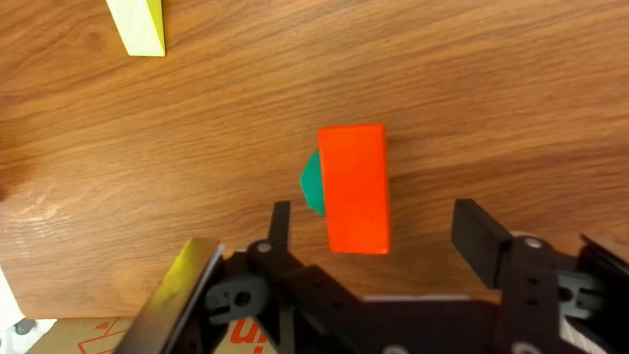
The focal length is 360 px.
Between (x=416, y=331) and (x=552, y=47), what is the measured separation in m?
0.170

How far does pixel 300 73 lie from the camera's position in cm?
22.1

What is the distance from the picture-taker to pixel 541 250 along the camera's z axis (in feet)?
0.380

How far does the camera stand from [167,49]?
24.2 cm

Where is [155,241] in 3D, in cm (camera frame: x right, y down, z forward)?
(-13.2, 5.2, 30.0)

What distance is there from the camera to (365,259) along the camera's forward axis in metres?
0.249

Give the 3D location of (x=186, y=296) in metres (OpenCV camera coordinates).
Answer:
(-0.033, 0.031, 0.093)

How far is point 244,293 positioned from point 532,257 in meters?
0.091

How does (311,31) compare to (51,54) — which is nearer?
(311,31)

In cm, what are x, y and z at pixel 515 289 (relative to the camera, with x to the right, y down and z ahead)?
(5.0, 2.8, 9.0)

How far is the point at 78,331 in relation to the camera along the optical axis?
12.94 inches

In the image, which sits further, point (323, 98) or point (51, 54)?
point (51, 54)

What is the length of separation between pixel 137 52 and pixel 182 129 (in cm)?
5.7

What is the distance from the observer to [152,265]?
1.013ft

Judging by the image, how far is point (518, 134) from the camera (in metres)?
0.197

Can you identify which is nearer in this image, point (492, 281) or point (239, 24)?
point (492, 281)

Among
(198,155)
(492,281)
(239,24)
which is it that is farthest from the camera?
(198,155)

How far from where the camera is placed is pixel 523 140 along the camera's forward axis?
0.646 ft

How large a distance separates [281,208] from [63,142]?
24.5 centimetres

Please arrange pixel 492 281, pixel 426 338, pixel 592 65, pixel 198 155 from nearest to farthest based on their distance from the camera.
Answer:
pixel 426 338, pixel 492 281, pixel 592 65, pixel 198 155

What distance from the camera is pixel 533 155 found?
0.198 m

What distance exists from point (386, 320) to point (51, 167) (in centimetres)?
33.5

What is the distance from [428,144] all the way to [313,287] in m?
0.146
